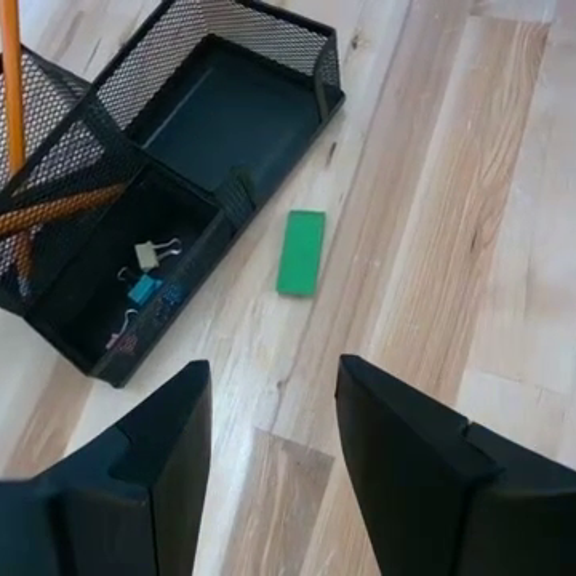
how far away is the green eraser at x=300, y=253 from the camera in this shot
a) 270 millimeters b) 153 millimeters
a)
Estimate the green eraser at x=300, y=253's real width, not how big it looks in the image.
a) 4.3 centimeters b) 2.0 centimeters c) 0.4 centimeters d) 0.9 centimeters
b)
